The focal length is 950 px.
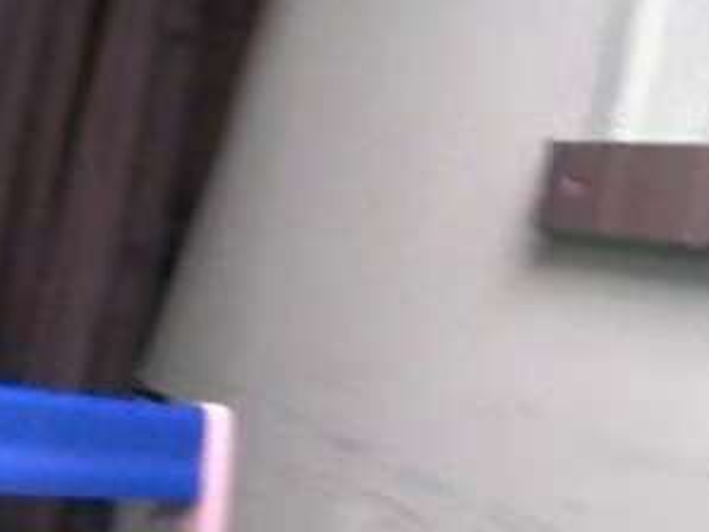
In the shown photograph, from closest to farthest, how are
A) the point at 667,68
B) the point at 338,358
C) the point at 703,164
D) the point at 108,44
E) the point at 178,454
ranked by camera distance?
the point at 178,454
the point at 703,164
the point at 667,68
the point at 108,44
the point at 338,358

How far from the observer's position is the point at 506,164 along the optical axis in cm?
103.7

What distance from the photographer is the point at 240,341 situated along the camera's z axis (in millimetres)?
1339

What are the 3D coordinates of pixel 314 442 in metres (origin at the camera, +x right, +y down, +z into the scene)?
(-0.051, 0.222, 1.180)

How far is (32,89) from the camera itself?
1072 mm

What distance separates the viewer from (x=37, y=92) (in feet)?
3.486

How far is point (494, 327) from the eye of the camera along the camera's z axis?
3.287ft

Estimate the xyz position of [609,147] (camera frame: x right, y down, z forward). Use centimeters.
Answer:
(23.1, -10.7, 89.8)

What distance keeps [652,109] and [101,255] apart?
55.3 cm

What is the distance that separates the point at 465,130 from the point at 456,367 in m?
0.269

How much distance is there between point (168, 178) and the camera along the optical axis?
1.017m

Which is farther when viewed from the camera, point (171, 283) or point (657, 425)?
point (171, 283)

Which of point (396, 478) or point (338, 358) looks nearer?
point (396, 478)

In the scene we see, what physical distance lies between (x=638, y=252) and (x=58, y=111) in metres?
0.621

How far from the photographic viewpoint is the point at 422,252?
3.618ft

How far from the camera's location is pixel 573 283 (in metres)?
0.942

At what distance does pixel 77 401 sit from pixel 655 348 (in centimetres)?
51.1

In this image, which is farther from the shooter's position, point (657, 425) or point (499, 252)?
point (499, 252)

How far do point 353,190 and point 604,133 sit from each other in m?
0.369

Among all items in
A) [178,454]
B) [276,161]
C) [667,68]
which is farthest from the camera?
[276,161]

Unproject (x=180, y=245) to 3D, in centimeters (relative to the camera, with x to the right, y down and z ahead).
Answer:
(-25.0, -2.9, 133.8)

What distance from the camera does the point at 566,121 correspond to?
989 millimetres

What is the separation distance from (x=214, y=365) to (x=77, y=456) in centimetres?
76.2
